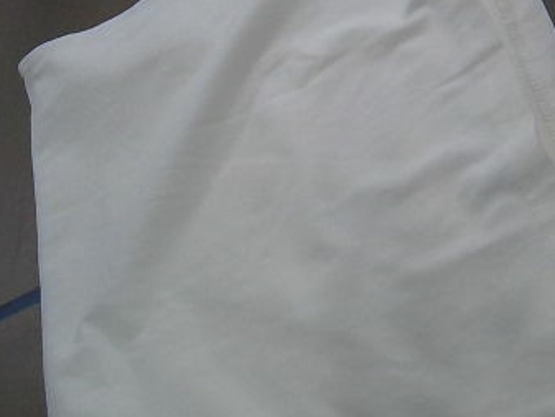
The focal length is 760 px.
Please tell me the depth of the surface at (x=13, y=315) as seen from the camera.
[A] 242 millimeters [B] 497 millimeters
B

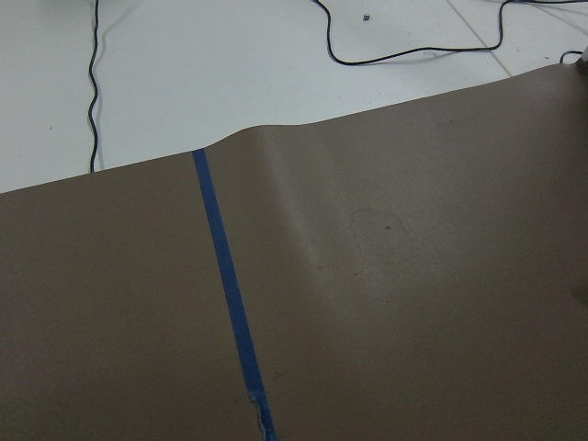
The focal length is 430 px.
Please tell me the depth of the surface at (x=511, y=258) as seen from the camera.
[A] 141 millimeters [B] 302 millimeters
B

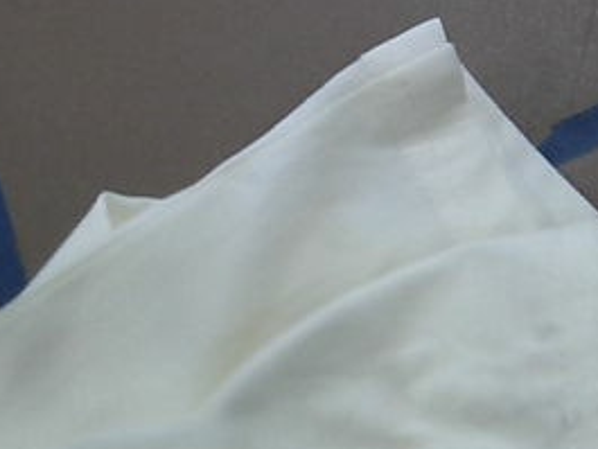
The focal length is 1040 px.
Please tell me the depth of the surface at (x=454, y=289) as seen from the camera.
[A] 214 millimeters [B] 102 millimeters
A

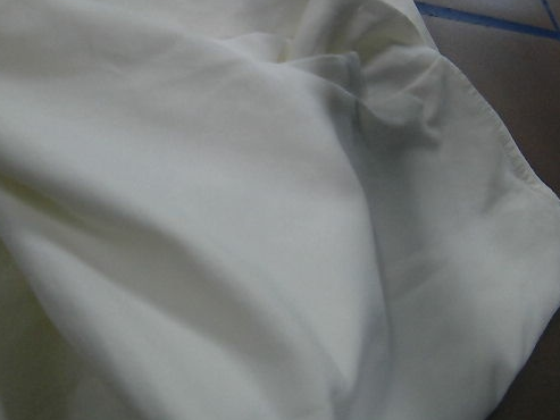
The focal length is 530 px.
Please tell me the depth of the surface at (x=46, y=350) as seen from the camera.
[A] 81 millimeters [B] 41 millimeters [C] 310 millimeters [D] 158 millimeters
D

